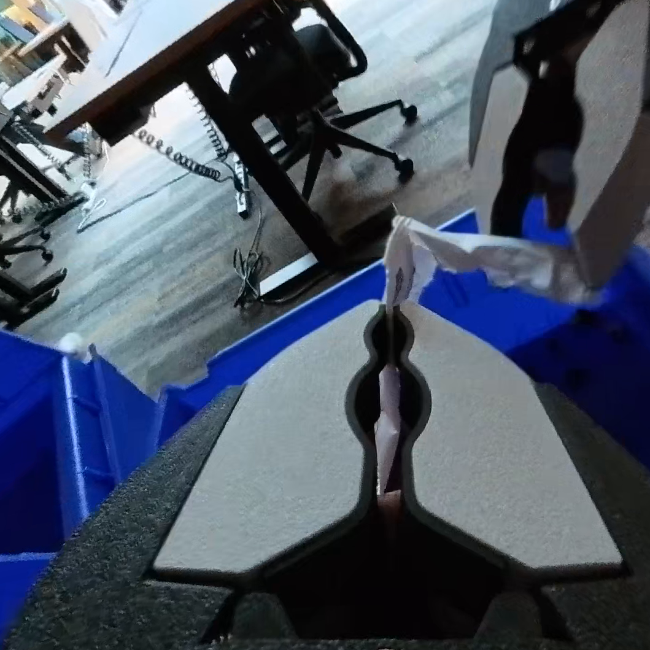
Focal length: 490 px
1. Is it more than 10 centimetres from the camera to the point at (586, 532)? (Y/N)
N
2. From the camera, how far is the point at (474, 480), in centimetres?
7.3 centimetres
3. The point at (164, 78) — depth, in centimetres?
130.9 centimetres
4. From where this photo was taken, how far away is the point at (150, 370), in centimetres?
194.3 centimetres
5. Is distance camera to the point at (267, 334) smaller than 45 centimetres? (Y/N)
Y
